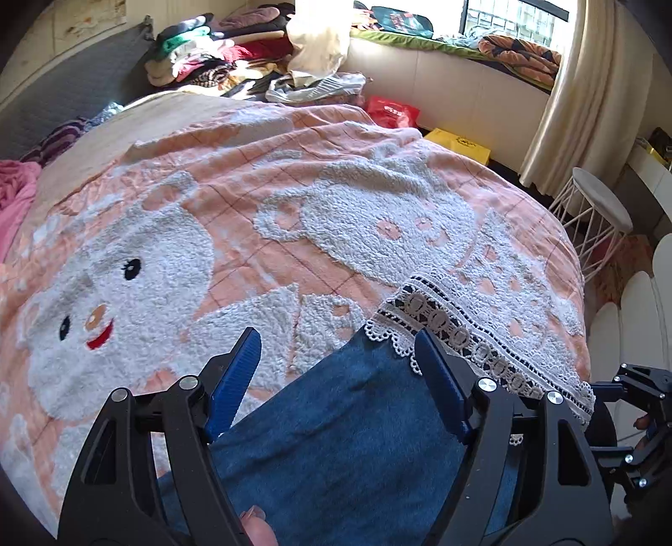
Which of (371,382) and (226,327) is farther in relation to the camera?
(226,327)

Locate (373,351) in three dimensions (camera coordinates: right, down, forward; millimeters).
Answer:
(23, 51, 152)

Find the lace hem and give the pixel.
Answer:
(458, 336)

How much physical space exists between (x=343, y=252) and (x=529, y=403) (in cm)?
18.0

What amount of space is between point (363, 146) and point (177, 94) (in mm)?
1042

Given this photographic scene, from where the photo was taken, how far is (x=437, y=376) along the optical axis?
0.085 m

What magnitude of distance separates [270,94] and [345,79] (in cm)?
43.1

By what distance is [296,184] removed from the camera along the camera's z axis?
11.13 inches

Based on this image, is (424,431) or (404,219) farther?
(404,219)

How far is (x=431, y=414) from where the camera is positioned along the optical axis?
13.0 centimetres

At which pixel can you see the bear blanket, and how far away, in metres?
[336, 235], 0.232 metres

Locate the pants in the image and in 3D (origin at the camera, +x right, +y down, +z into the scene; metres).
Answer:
(349,437), at (0.008, 0.096, 0.124)

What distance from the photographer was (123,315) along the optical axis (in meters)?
0.176

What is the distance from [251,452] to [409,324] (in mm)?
126

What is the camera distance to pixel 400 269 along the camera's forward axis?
21.3 cm

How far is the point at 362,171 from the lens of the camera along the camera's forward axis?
283mm

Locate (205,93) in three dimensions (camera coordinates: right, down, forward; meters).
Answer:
(-0.704, -0.949, 1.034)

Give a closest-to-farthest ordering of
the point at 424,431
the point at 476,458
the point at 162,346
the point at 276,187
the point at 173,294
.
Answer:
the point at 476,458
the point at 424,431
the point at 162,346
the point at 173,294
the point at 276,187

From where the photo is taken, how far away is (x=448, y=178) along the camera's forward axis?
323mm

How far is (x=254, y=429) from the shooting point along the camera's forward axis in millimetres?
124
